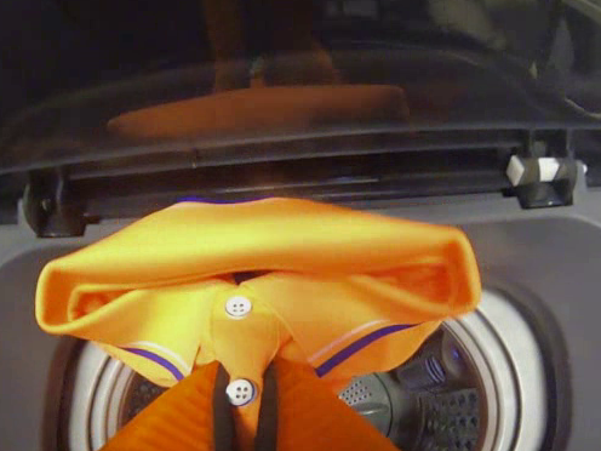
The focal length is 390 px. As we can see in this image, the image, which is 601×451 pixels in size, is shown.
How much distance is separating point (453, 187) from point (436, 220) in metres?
0.022

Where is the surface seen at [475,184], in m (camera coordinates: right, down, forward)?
(0.084, -0.021, 0.173)

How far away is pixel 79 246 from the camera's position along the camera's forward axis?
158mm

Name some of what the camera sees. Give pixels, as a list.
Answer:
- grey top-loading washing machine (587, 304)
- orange polo shirt (253, 275)

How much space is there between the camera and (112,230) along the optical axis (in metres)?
0.163

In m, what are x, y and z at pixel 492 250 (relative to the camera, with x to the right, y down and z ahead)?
(0.100, 0.016, 0.185)

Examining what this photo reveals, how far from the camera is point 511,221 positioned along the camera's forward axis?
6.44 inches

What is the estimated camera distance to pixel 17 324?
6.30 inches

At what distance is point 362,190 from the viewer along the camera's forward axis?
0.577 feet

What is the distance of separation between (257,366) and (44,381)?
0.489 ft

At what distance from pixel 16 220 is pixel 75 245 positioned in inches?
1.68

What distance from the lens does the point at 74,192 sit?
161 mm

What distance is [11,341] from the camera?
153 mm

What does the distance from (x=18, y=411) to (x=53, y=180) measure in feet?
0.473

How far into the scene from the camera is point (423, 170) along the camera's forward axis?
0.568 feet
